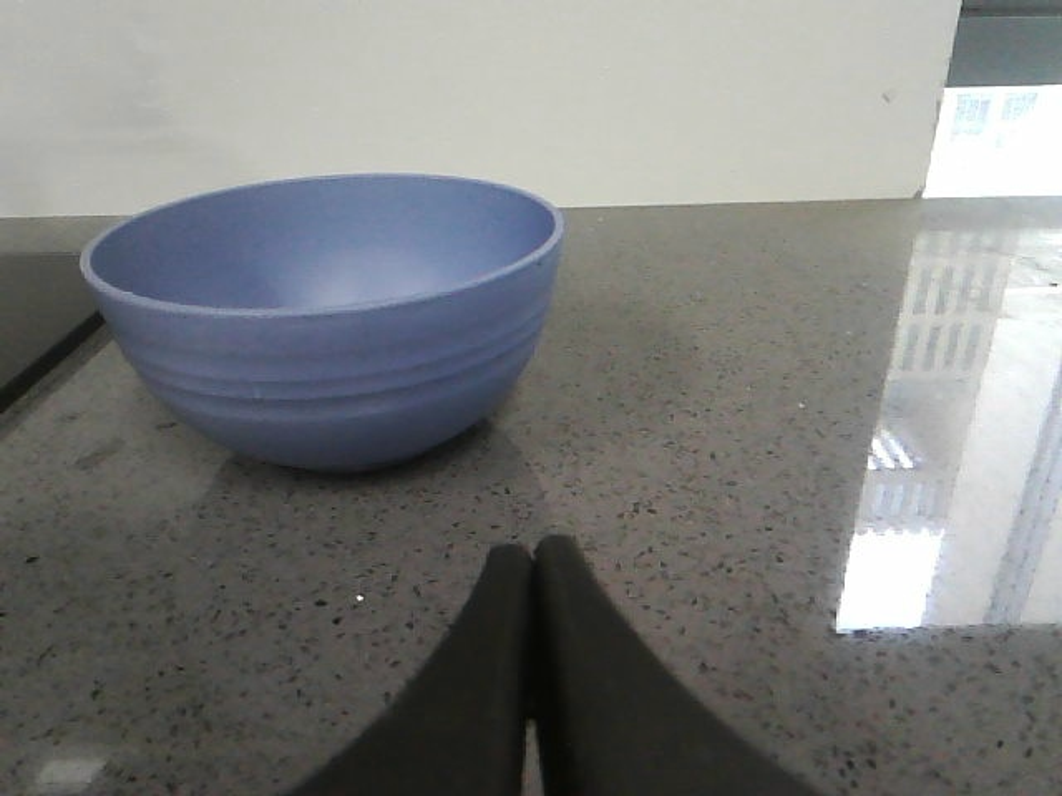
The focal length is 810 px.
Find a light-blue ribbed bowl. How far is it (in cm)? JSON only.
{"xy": [324, 317], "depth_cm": 20.1}
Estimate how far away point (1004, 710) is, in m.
0.183
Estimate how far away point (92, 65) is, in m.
0.513
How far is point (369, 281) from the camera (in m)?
0.340
